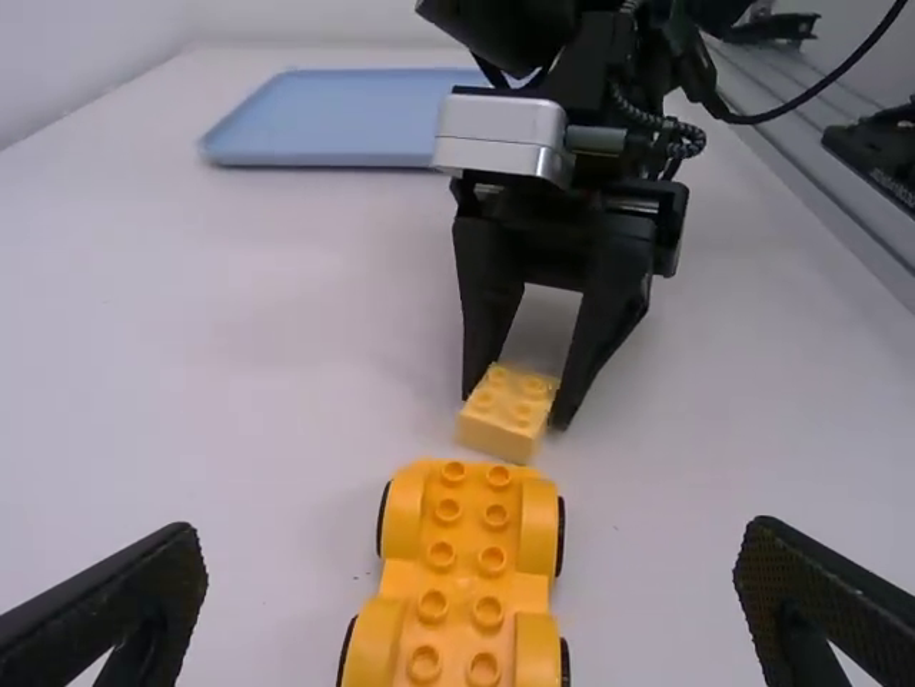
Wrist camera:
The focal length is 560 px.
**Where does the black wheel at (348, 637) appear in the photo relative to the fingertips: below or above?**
Below

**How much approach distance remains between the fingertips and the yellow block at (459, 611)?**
Roughly 4.3 centimeters

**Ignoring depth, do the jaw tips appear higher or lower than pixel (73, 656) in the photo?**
Higher

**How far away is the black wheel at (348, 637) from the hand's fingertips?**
Roughly 8.1 centimeters

